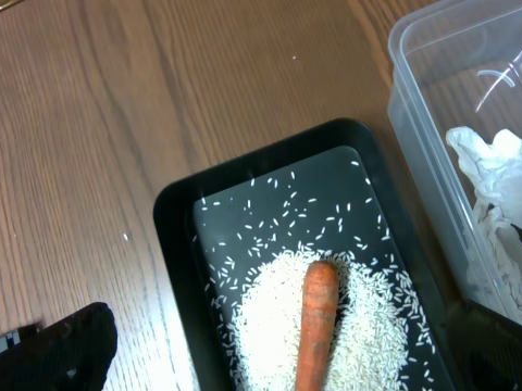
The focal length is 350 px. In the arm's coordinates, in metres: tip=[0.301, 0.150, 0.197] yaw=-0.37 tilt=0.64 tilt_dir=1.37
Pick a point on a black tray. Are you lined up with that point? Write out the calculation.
Black tray: at (196, 223)
Where the gripper would land if lowered vertically: (305, 280)
Gap right in the image ≈ -0.100 m
Gap up in the image ≈ 0.047 m
Image right, in the arm's axes = (cos(yaw), sin(yaw)) = (cos(-0.37), sin(-0.37)) = (0.932, -0.362)
Image up, in the arm's axes = (-sin(yaw), cos(yaw)) = (0.362, 0.932)
Move = gap right × image right + gap up × image up = -0.100 × (0.932, -0.362) + 0.047 × (0.362, 0.932) = (-0.076, 0.080) m
New position = tip + move = (0.301, 0.150) + (-0.076, 0.080) = (0.225, 0.230) m
Length of the move = √((-0.076)² + 0.080²) = 0.110 m
Lined up (within 0.02 m)? 0.110 ≥ 0.02, so no
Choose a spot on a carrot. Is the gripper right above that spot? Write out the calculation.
Carrot: at (320, 304)
Where the gripper would land if lowered vertically: (305, 280)
Gap right in the image ≈ 0.010 m
Gap up in the image ≈ -0.018 m
Image right, in the arm's axes = (cos(yaw), sin(yaw)) = (cos(-0.37), sin(-0.37)) = (0.932, -0.362)
Image up, in the arm's axes = (-sin(yaw), cos(yaw)) = (0.362, 0.932)
Move = gap right × image right + gap up × image up = 0.010 × (0.932, -0.362) + (-0.018) × (0.362, 0.932) = (0.003, -0.020) m
New position = tip + move = (0.301, 0.150) + (0.003, -0.020) = (0.304, 0.130) m
Length of the move = √(0.003² + (-0.020)²) = 0.02022 m
Lined up (within 0.02 m)? 0.02022 ≥ 0.02, so no
